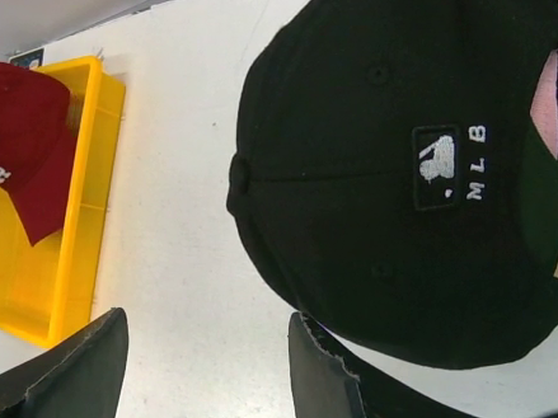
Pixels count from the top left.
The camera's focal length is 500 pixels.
Prompt: Give me the fingertip distance to the black hat at pixel (401, 201). (Unit: centimetres) Return JSON.
Response: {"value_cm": 8.7}

